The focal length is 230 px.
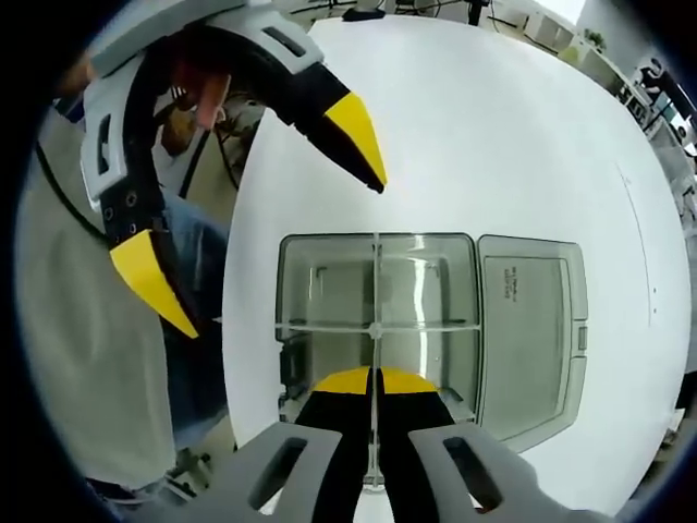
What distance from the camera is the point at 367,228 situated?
180mm

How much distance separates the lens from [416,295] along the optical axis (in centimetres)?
16.6

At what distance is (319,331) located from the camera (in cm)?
16.4

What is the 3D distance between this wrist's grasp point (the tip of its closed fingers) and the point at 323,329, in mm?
56

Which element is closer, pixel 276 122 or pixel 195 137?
pixel 276 122

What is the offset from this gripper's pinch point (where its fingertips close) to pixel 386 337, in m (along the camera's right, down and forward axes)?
(0.004, -0.004, 0.033)

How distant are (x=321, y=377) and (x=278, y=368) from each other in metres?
0.04

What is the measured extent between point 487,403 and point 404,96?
0.32 metres

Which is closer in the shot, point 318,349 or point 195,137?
point 318,349

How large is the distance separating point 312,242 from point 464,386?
13.4 cm

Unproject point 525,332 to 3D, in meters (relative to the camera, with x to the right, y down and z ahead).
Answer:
(0.122, 0.051, 0.138)

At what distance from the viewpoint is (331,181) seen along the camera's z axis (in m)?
0.19

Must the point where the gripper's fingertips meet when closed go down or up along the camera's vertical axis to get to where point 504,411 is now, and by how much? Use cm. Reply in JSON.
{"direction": "down", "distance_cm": 5.7}

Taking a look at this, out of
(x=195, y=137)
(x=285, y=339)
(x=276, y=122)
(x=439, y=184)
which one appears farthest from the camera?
(x=195, y=137)

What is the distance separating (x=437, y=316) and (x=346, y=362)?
0.07 metres

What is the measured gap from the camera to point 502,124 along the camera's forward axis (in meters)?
0.20

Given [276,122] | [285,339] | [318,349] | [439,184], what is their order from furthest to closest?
[276,122], [439,184], [318,349], [285,339]

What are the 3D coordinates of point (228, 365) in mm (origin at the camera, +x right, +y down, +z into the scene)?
(-120, 88, 162)

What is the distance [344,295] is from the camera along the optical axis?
0.555 feet

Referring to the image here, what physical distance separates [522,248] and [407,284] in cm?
9.1

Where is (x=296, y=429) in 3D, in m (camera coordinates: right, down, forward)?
(-0.020, 0.048, 0.053)

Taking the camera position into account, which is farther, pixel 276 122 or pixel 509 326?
pixel 276 122

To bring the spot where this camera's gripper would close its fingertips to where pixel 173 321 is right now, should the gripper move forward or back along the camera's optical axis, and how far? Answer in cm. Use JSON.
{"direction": "back", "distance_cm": 6.6}

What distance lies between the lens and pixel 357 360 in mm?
158

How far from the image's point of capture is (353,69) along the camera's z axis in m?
0.23

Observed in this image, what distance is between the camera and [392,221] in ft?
0.59

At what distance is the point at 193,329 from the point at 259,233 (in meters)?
0.13
